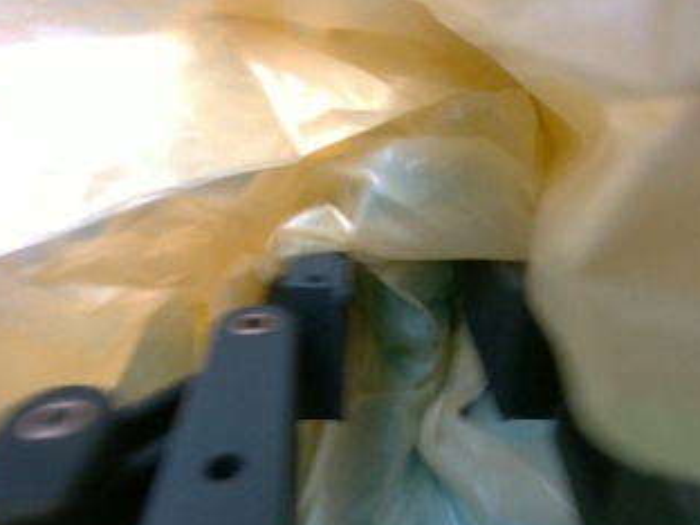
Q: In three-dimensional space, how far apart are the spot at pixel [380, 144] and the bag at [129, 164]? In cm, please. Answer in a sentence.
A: The Euclidean distance from the spot at pixel [380, 144] to the bag at [129, 164] measures 5.9 centimeters.
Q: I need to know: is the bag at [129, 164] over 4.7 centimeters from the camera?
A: Yes.
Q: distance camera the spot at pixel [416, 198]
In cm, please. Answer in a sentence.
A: The z-distance from the camera to the spot at pixel [416, 198] is 9.5 centimeters.
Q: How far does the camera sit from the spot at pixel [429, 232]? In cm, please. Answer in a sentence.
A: The spot at pixel [429, 232] has a depth from the camera of 9.6 centimeters.
